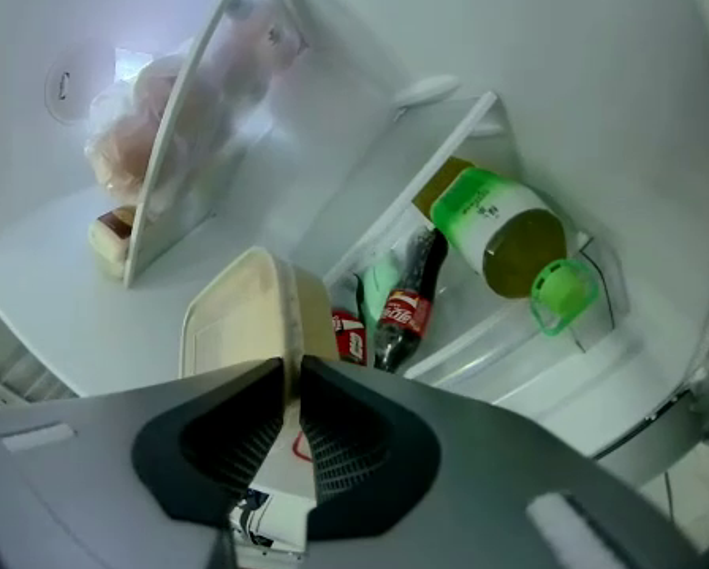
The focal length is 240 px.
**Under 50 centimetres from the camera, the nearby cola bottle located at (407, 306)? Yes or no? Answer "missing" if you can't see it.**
Yes.

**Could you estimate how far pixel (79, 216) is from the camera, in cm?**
Approximately 20.9 centimetres.

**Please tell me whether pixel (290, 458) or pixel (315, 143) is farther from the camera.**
Pixel (315, 143).

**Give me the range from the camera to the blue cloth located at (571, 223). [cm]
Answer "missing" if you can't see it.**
missing

